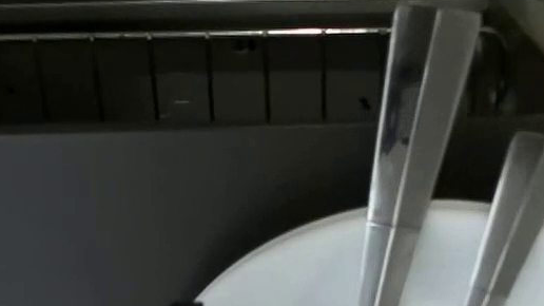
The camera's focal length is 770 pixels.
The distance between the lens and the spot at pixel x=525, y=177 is 7.7 inches.
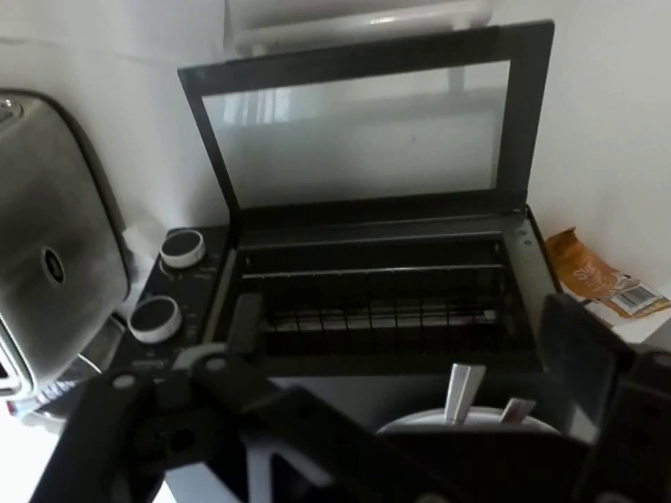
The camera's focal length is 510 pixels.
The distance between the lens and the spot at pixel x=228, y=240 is 19.7 inches.
